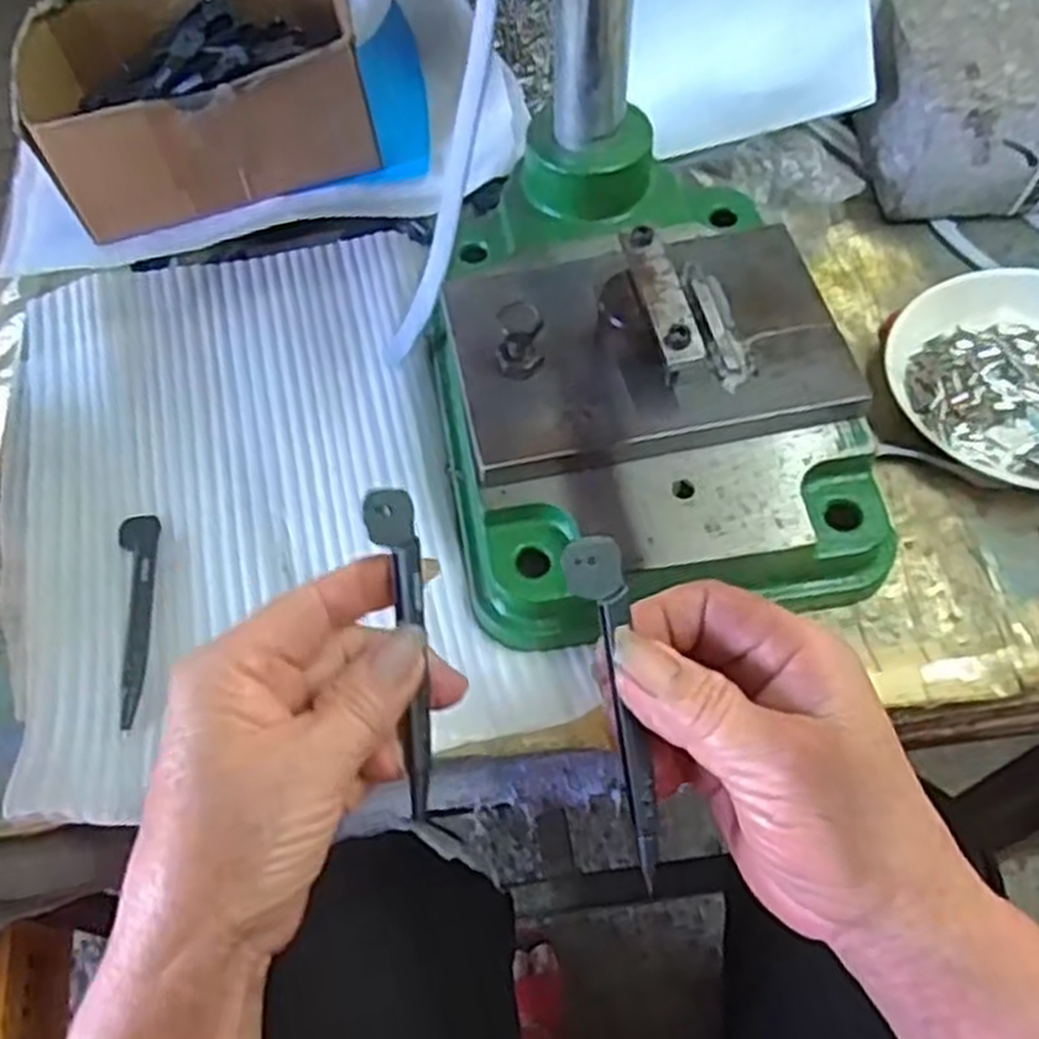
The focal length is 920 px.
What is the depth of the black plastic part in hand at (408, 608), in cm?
27.6
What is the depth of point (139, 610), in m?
0.37
